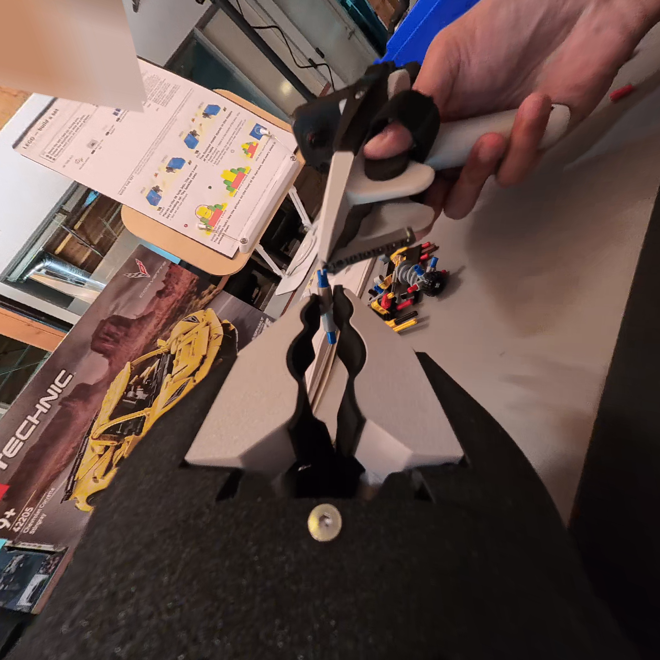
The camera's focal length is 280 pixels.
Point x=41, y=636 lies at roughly 0.040m from the camera.
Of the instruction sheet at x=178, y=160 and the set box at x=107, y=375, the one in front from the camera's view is the set box.
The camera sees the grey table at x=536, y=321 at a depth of 0.158m.
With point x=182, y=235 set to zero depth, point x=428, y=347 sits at -0.289m.
